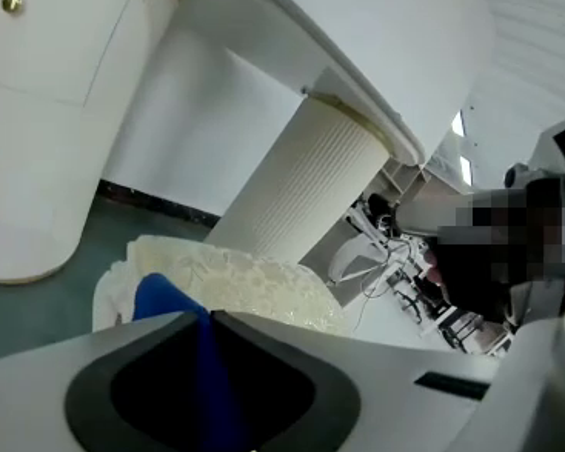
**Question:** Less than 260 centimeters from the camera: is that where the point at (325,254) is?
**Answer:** Yes

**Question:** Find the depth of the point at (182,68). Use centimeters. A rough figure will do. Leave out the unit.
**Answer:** 61

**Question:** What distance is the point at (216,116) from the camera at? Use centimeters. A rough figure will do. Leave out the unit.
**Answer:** 78

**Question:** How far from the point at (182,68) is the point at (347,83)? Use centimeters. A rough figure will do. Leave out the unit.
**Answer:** 55

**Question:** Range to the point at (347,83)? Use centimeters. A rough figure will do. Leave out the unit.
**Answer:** 39

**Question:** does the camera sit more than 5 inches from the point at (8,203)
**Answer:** Yes

